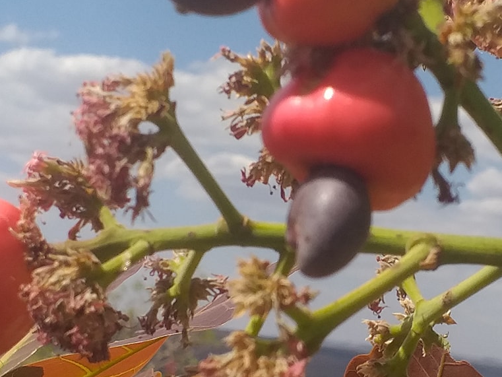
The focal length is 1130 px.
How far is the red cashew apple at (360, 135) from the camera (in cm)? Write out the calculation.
Edges: (262, 129), (434, 129)
True size ~ 2.6 cm
Size in the image = 434 - 262 = 172 px
Depth = focal length * true size / size in the image = 1130 * 2.6 / 172 = 17.1 cm
